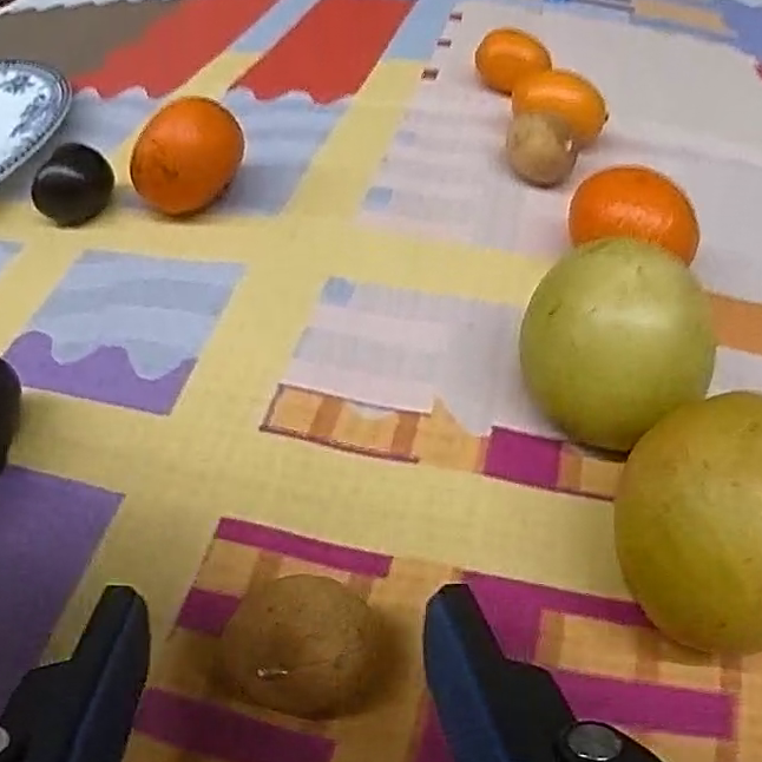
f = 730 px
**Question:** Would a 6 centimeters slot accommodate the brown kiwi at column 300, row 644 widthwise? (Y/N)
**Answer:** Y

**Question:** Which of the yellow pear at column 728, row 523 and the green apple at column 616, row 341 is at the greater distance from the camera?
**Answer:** The green apple, it's more distant.

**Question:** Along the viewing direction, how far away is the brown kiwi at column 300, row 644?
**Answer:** That's 11.9 centimeters.

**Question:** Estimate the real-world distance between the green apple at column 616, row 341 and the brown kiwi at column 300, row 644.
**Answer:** I'd say 9.1 centimeters.

